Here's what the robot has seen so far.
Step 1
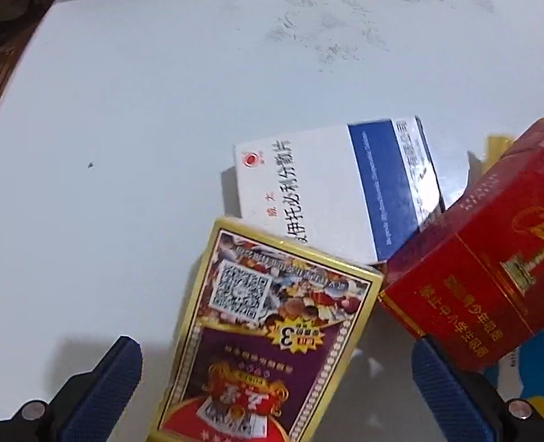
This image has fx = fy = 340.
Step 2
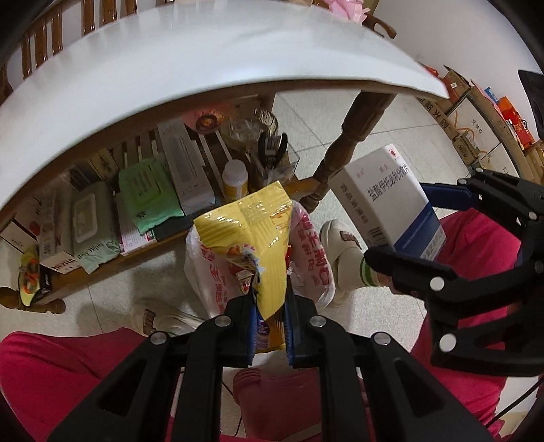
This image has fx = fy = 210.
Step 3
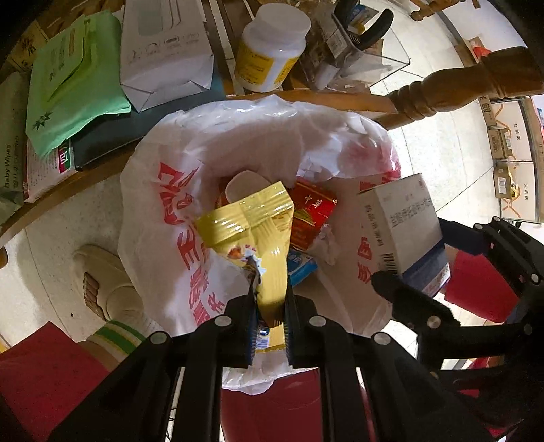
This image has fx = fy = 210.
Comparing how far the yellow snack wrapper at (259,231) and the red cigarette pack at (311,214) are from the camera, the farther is the red cigarette pack.
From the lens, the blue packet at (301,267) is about 27.4 cm away.
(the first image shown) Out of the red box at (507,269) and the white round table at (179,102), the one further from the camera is the white round table.
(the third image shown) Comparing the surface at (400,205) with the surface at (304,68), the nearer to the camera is the surface at (400,205).
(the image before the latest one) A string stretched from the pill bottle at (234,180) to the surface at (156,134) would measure 24.6 cm.
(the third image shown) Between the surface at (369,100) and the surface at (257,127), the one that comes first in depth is the surface at (257,127).
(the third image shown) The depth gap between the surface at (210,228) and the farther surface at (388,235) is 2.3 cm.
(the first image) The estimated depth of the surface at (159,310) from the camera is 14.9 cm.
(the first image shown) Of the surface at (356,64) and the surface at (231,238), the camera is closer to the surface at (231,238).
